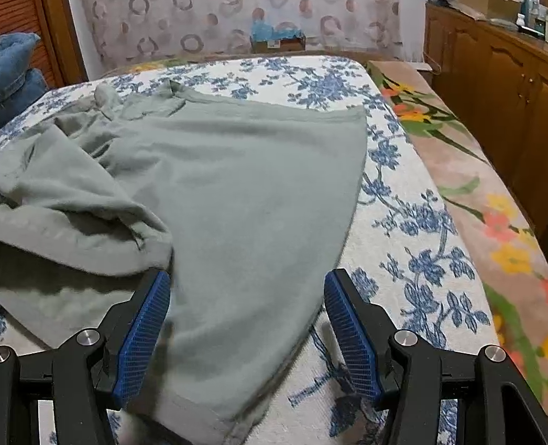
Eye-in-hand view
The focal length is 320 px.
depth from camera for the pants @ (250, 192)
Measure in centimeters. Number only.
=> 17.3
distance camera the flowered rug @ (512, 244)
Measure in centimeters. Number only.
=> 51.1
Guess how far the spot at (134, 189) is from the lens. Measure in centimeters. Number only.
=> 17.4
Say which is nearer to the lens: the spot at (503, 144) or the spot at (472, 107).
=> spot at (503, 144)
